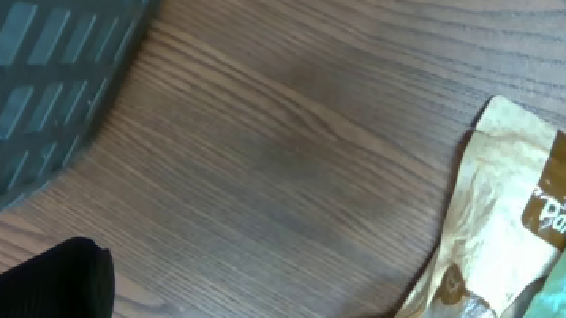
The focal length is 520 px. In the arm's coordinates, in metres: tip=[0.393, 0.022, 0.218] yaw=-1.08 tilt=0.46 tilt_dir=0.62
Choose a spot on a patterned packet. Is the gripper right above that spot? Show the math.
Patterned packet: pixel (533, 184)
Spot straight below the gripper: (372, 142)
Offset right in the picture ≈ 0.095 m
Offset up in the picture ≈ -0.021 m
Picture right, in the arm's axes = (cos(yaw), sin(yaw)) = (cos(-1.08), sin(-1.08)) = (0.471, -0.882)
Picture up, in the arm's axes = (-sin(yaw), cos(yaw)) = (0.882, 0.471)
Move = offset right · picture right + offset up · picture up = 0.095 · (0.471, -0.882) + (-0.021) · (0.882, 0.471) = (0.026, -0.094) m
Target = tip + move = (0.393, 0.022) + (0.026, -0.094) = (0.419, -0.072) m
Distance to move = √(0.026² + (-0.094)²) = 0.098 m
Lined up (within 0.02 m)? 0.098 ≥ 0.02, so no
